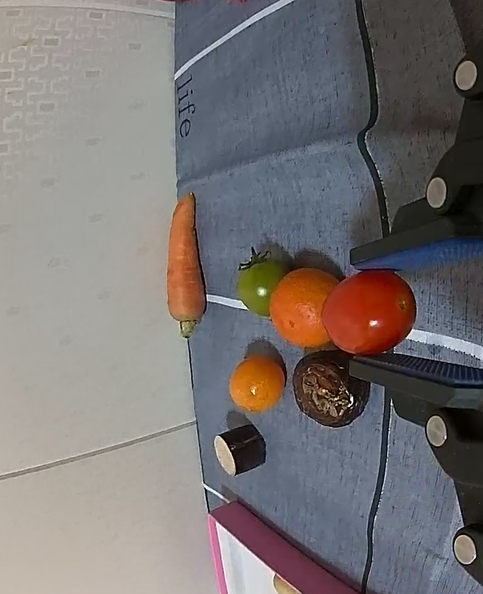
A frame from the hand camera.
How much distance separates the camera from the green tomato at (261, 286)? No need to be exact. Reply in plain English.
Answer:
The camera is 208 mm from the green tomato at (261, 286).
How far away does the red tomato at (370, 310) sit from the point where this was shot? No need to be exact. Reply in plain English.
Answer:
Roughly 109 mm from the viewpoint.
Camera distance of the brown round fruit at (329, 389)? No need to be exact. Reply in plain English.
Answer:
186 mm from the camera.
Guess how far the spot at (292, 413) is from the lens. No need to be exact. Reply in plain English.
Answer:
Somewhere near 245 mm.
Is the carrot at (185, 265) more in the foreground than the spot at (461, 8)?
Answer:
no
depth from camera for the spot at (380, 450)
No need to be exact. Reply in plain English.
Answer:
Maybe 187 mm.
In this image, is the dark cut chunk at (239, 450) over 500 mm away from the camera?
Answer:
no
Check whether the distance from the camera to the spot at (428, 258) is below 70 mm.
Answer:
no
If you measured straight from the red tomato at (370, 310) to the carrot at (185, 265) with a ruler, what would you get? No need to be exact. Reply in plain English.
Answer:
~211 mm
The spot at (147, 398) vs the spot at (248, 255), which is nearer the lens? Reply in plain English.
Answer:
The spot at (248, 255), it seems.
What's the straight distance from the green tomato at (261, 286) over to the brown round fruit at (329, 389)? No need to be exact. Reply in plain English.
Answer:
It comes to 64 mm.
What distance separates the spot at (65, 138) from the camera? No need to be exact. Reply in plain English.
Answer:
Estimated at 270 mm.
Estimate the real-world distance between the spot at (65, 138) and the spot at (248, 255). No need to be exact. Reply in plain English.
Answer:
That's roughly 174 mm.
